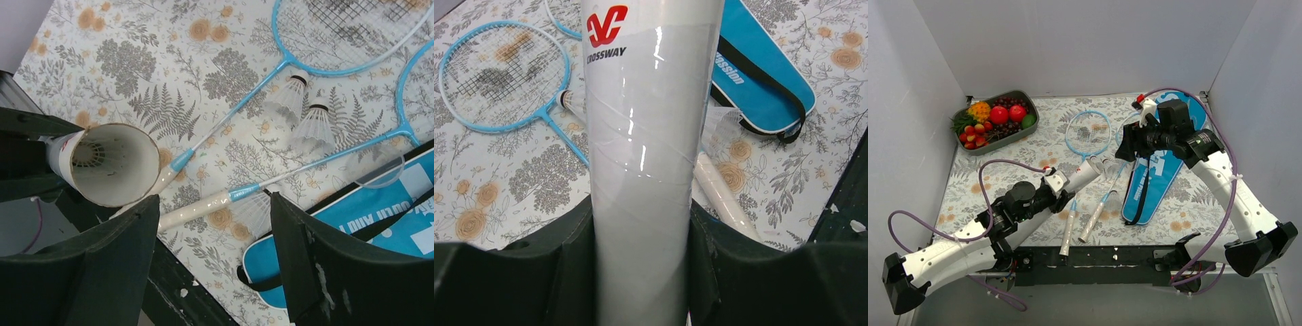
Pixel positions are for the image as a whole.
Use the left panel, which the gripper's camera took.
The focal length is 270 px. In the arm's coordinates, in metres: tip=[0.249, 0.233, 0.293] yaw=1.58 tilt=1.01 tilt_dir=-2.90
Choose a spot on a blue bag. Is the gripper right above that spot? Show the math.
Blue bag: at (380, 224)
Spot straight below the gripper: (281, 194)
Error right in the picture ≈ 0.127 m
Error up in the picture ≈ -0.039 m
Picture right, in the arm's axes = (cos(yaw), sin(yaw)) = (cos(1.58), sin(1.58)) = (-0.009, 1.000)
Picture up, in the arm's axes = (-sin(yaw), cos(yaw)) = (-1.000, -0.009)
Move = error right * picture right + error up * picture up = 0.127 * (-0.009, 1.000) + (-0.039) * (-1.000, -0.009) = (0.038, 0.127) m
Goal = tip + move = (0.249, 0.233) + (0.038, 0.127) = (0.287, 0.360) m
Length of the move = sqrt(0.038^2 + 0.127^2) = 0.133 m
Lined up (within 0.02 m)? 0.133 >= 0.02, so no
